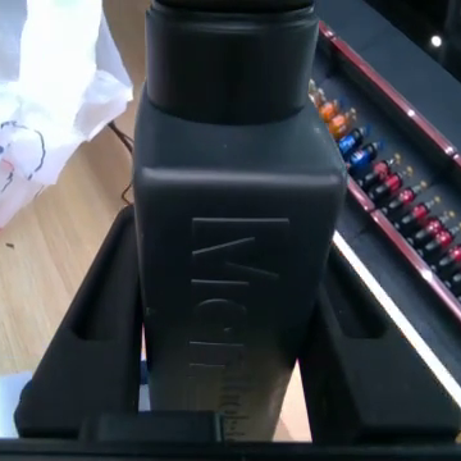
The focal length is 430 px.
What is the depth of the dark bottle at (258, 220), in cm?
6.7
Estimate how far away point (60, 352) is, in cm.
7.5
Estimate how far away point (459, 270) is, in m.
1.543
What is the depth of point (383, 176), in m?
1.670
